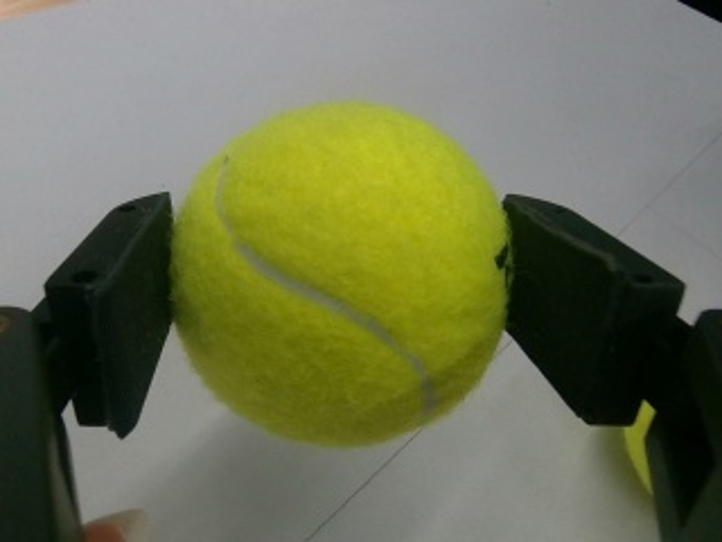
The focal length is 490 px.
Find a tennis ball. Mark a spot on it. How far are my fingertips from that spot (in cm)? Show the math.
Where the fingertips would meet: pixel (325, 249), depth ≈ 10.8 cm
Tennis ball: pixel (339, 240), depth ≈ 6.3 cm
Forward = object depth - fingertip depth = 6.3 - 10.8 = -4.5 cm
Right of the fingertips ≈ 0.0 cm
Down from the fingertips ≈ 0.1 cm
Straight-line distance = √(forward² + right² + down²) = √((-4.5)² + 0.0² + 0.1²) = 4.5 cm
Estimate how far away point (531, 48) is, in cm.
32.7
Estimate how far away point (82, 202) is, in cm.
20.3
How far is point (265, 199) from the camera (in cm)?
6.7
